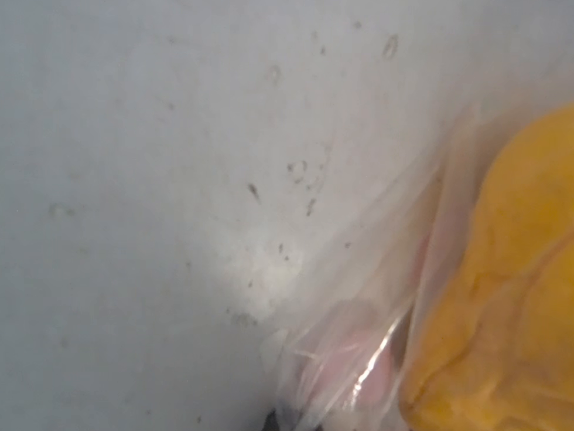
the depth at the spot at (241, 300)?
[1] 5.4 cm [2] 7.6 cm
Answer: 2
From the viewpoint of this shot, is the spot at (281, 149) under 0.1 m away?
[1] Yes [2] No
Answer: 1
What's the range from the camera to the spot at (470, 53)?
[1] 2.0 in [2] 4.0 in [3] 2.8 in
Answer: 3
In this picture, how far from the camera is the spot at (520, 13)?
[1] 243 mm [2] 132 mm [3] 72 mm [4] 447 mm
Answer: 3
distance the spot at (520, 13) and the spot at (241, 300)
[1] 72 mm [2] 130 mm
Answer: 1
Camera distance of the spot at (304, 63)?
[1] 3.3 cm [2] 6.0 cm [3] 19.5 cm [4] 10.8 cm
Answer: 2
